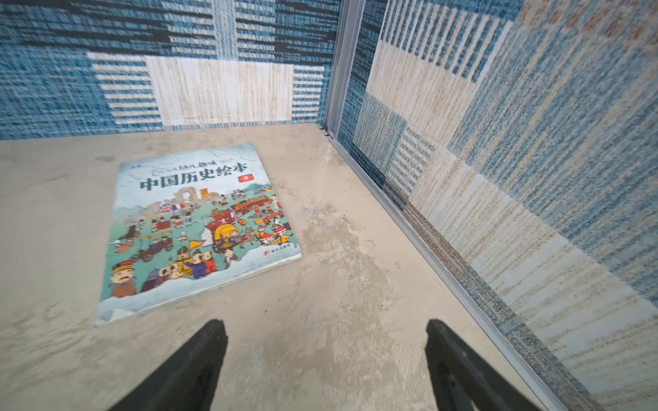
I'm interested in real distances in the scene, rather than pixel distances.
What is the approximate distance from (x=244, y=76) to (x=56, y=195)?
335 millimetres

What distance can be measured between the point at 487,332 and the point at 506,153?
0.627ft

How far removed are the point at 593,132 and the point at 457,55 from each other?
0.16 meters

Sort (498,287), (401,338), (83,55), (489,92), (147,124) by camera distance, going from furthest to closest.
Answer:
(147,124), (83,55), (498,287), (489,92), (401,338)

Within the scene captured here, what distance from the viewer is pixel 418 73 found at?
0.34 m

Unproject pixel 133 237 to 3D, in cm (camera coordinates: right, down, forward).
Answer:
(-21.8, 3.6, 26.3)

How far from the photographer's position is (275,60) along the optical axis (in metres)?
0.47

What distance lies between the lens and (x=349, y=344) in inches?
8.94

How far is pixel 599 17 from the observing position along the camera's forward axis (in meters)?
0.19

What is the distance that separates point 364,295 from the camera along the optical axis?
0.878 ft

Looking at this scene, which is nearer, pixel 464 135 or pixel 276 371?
pixel 276 371

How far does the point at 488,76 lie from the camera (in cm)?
26.9

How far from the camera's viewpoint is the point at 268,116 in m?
0.53

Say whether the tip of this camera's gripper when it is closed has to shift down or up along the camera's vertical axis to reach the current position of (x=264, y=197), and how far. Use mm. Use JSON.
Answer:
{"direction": "up", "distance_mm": 59}

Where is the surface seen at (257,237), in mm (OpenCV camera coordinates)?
(-83, 39, 286)

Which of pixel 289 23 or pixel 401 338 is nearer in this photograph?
pixel 401 338

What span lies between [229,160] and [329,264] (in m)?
0.23

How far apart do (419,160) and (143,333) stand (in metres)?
0.39

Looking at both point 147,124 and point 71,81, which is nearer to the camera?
point 71,81

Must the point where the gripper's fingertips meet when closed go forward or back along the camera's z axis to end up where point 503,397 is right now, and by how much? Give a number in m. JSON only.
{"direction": "back", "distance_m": 0.036}

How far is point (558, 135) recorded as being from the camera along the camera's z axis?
0.736 ft

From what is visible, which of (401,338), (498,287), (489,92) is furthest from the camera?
(498,287)

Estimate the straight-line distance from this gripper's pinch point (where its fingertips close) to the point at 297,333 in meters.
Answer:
0.15

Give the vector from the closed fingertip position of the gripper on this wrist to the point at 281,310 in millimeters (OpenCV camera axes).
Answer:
(-45, 52, 144)

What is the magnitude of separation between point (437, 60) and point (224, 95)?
38.7 cm

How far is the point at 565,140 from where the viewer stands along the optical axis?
221 millimetres

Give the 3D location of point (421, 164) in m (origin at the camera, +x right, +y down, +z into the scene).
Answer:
(0.154, -0.058, 0.369)
